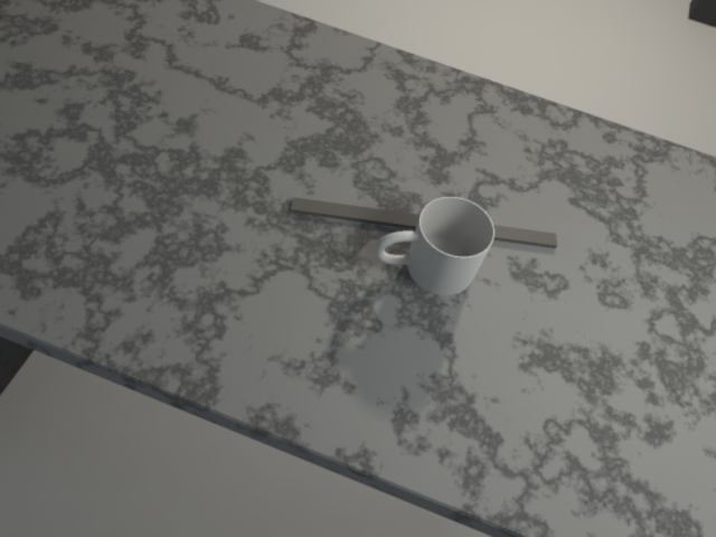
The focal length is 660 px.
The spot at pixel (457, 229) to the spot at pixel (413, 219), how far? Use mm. 50 millimetres.
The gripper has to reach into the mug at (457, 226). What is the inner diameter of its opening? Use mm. 71 millimetres.
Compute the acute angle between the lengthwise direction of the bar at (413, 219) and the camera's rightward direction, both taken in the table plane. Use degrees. 4°.
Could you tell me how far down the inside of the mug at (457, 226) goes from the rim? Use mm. 65 millimetres.
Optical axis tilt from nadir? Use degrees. 35°.
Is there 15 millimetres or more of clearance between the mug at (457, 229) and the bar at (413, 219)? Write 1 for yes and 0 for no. 0
